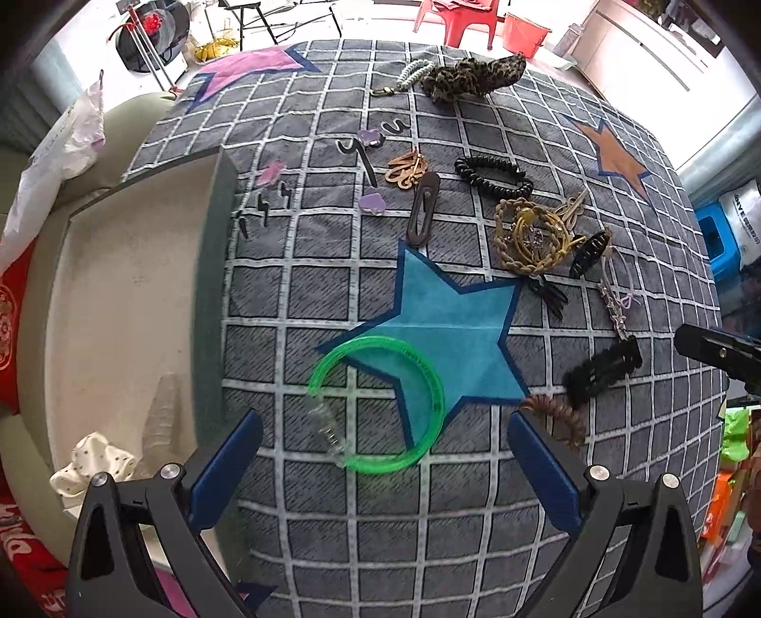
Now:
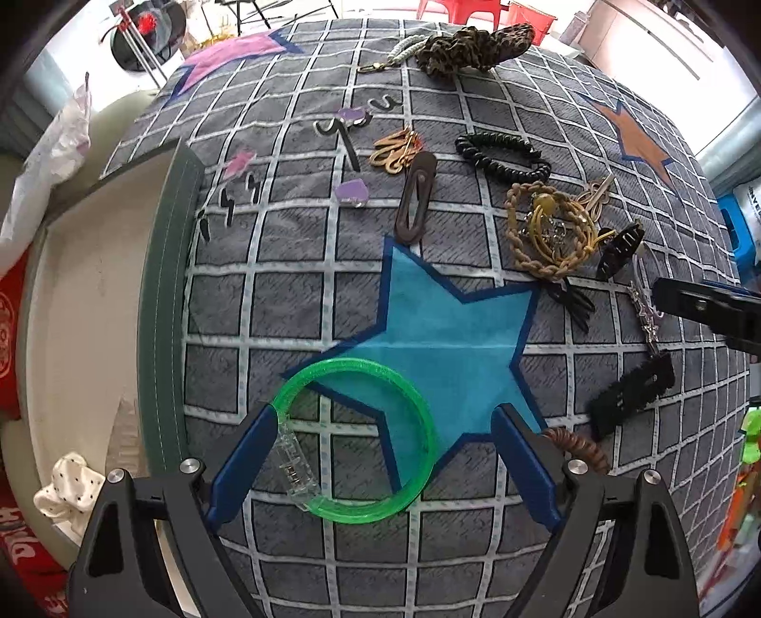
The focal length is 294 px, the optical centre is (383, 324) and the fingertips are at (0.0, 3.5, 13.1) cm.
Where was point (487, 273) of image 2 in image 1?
[479, 270]
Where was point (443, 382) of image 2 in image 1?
[447, 354]
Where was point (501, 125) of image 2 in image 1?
[493, 147]
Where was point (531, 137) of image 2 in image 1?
[518, 158]
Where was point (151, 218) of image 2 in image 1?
[195, 216]
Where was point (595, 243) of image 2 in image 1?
[568, 247]
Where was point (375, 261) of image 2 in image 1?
[392, 260]
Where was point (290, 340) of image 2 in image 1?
[322, 321]
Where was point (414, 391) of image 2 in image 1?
[425, 362]
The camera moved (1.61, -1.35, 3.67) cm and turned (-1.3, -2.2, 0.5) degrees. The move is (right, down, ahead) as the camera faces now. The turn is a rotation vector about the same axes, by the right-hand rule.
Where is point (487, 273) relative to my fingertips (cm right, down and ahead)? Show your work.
Match in image 1: (479, 270)
Lens distortion: small
With the camera's turn undone = (479, 270) rotated by (1.3, 2.2, -0.5) degrees = (492, 261)
Parallax in y = 261 - 273 = -12 px
Pixels from centre = 261 - 324 = -63 px
Depth = (focal length * move down - pixels from centre * move ahead) / parallax = (294 * (-1.35) - (-63) * 3.67) / (-12) = (-396.9 - (-231.21)) / (-12) = -165.69 / (-12) = 13.8 cm
Right of the camera: about 5.2 cm
Down from the camera: about -2.6 cm
From the fingertips = (right, down, depth) - fingertips = (5.2, -2.6, 13.8) - (0.0, 3.5, 13.1) = (5.2, -6.1, 0.7) cm
Would the fingertips close on that exact spot? no
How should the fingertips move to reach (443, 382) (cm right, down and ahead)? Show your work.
Match in image 1: (447, 354)
Lens distortion: small
With the camera's turn undone = (447, 354) rotated by (1.3, 2.2, -0.5) degrees = (459, 347)
Parallax in y = 347 - 382 = -35 px
Pixels from centre = 347 - 324 = 23 px
Depth = (focal length * move down - pixels from centre * move ahead) / parallax = (294 * (-1.35) - 23 * 3.67) / (-35) = (-396.9 - 84.41) / (-35) = -481.31 / (-35) = 13.8 cm
Right of the camera = (x - centre x) * depth / focal length = (443 - 383) * 13.8 / 294 = 2.8 cm
Down from the camera = (y - centre y) * depth / focal length = (382 - 324) * 13.8 / 294 = 2.7 cm
From the fingertips = (right, down, depth) - fingertips = (2.8, 2.7, 13.8) - (0.0, 3.5, 13.1) = (2.8, -0.8, 0.7) cm
Would the fingertips close on that exact spot? maybe
